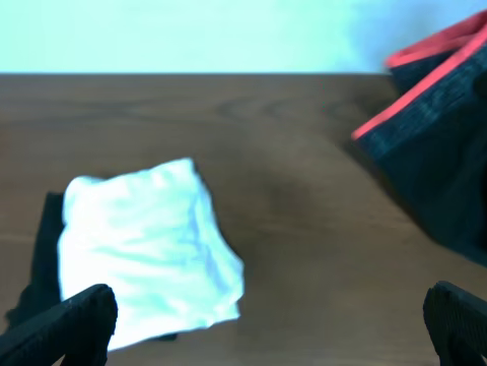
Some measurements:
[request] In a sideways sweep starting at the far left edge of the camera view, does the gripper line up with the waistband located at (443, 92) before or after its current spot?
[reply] after
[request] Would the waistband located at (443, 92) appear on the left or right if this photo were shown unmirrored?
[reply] right
